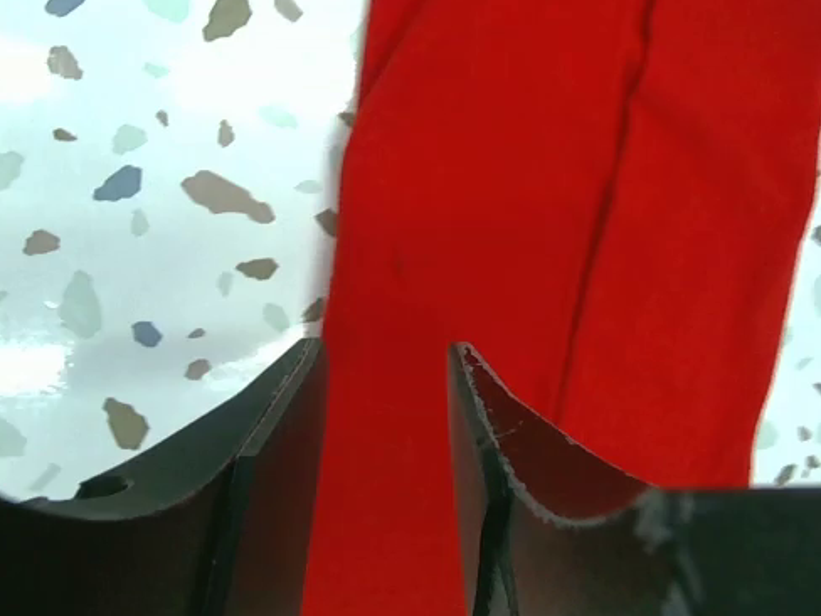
Input: How far should you strafe to line up with the red cloth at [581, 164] (cm)? Leave out the unit. Count left as positive.
Output: -7.2
Input: What is the forward (approach-axis) distance from the jaw tips to the red cloth (cm)? Leave out the unit.
Output: 11.7
